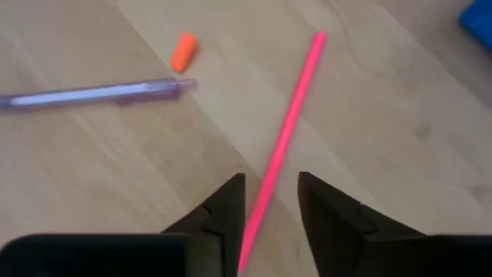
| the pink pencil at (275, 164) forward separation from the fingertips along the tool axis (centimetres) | 4.8 |
